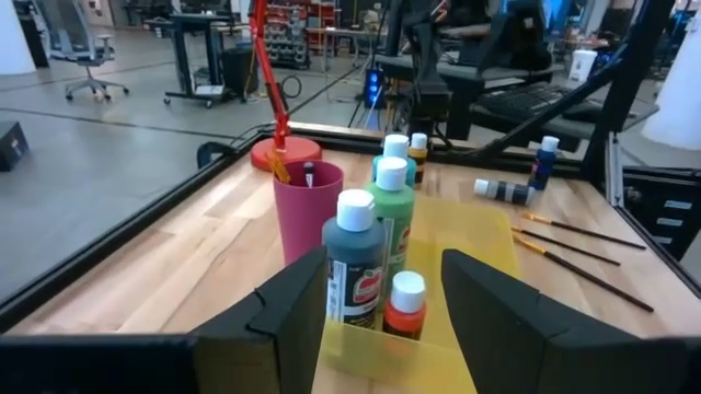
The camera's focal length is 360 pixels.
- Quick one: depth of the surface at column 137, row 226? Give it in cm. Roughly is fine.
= 48
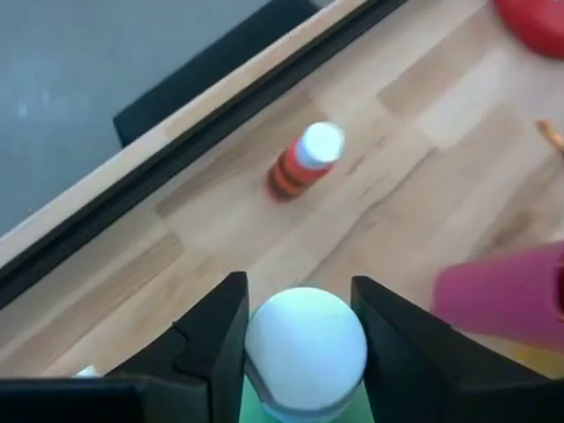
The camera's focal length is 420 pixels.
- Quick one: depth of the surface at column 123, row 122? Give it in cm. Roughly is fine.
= 66
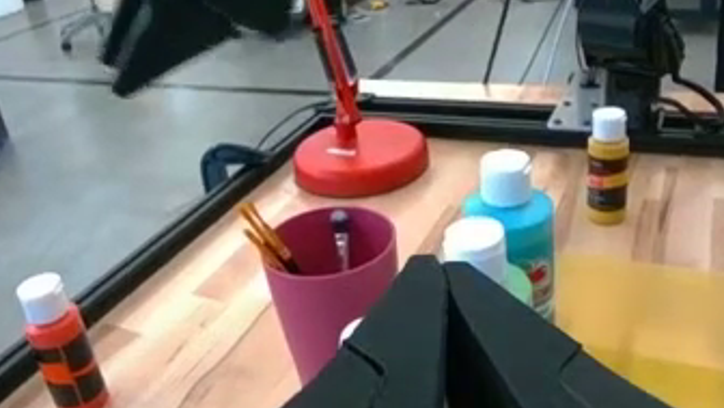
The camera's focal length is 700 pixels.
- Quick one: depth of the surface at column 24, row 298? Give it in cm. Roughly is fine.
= 44
